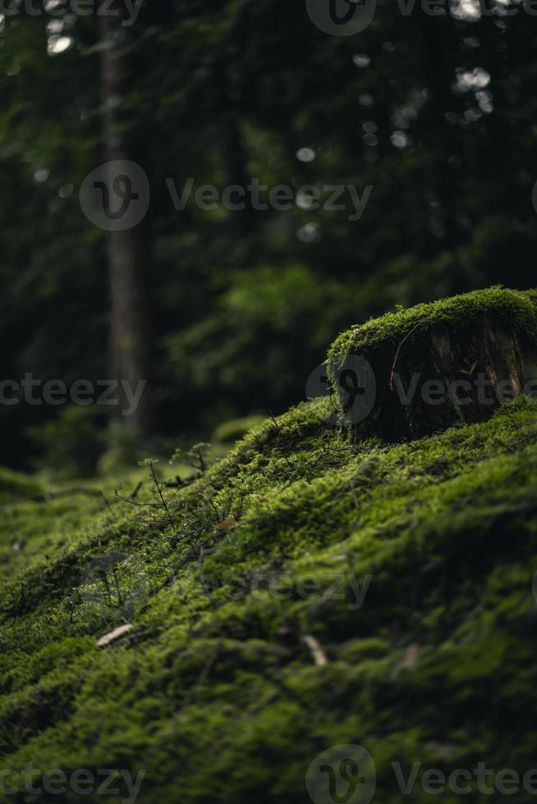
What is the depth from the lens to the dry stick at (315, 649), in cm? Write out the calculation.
Edges: (307, 634), (323, 666)
True span across the line of sight ≈ 10.5 cm
Apparent span = √((323 − 307)² + (666 − 634)²) = 36 px
Focal length ≈ 630 px
Depth = focal length × true span ÷ apparent span = 630 × 10.5 ÷ 36 = 183.8 cm
